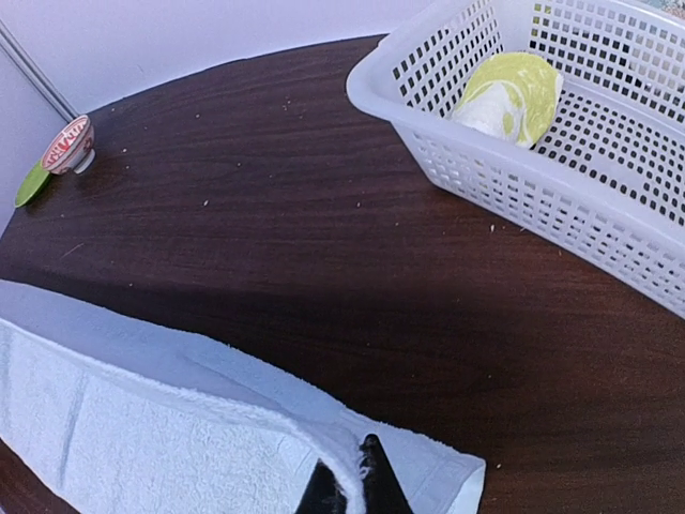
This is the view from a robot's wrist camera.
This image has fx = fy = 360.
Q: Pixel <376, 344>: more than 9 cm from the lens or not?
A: yep
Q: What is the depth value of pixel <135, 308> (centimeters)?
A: Depth: 29.9 cm.
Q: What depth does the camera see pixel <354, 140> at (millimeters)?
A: 329 mm from the camera.
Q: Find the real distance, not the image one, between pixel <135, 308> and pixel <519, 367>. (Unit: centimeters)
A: Looks like 32.2 cm.
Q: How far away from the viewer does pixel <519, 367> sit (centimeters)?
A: 19.7 cm or so.
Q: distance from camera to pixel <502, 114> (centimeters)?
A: The camera is 21.0 cm from pixel <502, 114>.
